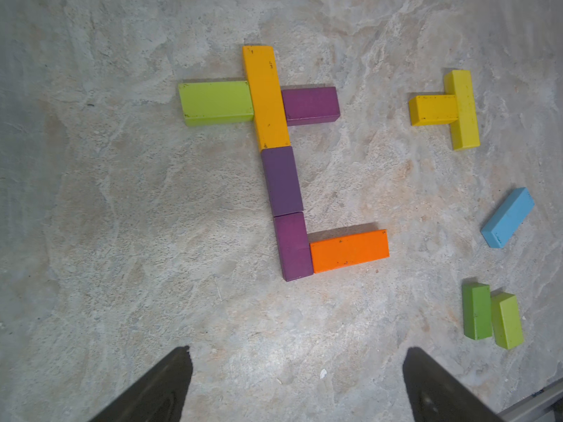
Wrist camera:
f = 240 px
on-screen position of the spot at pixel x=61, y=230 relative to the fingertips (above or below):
Above.
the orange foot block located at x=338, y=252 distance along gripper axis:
133mm.
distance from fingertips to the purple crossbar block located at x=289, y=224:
134mm.
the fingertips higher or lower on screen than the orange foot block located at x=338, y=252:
Lower.
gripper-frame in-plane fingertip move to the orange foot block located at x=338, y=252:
38mm to the right and 43mm down.
